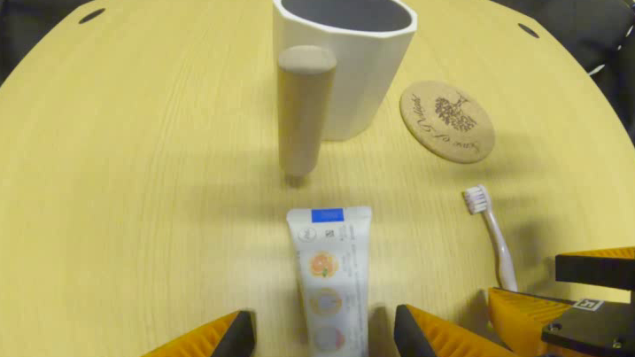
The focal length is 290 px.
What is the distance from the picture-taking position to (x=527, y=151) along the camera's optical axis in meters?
0.234

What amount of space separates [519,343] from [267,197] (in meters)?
0.192

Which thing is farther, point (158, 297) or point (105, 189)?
point (105, 189)

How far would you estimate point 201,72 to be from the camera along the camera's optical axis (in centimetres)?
24.5

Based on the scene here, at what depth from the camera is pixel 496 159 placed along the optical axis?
224 mm

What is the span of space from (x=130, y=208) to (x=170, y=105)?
110 mm

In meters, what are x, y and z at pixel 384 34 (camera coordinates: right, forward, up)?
(0.034, 0.123, 0.084)

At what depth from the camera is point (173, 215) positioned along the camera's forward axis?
176 mm

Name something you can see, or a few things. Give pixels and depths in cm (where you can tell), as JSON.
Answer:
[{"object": "toothpaste", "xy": [330, 307]}, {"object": "cup", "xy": [345, 65], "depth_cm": 13.9}]

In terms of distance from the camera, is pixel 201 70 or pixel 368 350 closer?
pixel 368 350

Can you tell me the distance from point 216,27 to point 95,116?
0.626ft

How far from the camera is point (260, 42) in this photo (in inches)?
10.77

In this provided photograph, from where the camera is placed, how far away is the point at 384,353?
14.4 centimetres

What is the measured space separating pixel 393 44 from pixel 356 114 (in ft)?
0.217

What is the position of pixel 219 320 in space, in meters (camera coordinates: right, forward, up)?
(-0.053, 0.125, -0.085)

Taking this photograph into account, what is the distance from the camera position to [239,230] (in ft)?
0.576

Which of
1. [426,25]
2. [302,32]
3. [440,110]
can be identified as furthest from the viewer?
[426,25]

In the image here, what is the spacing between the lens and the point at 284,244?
174 mm
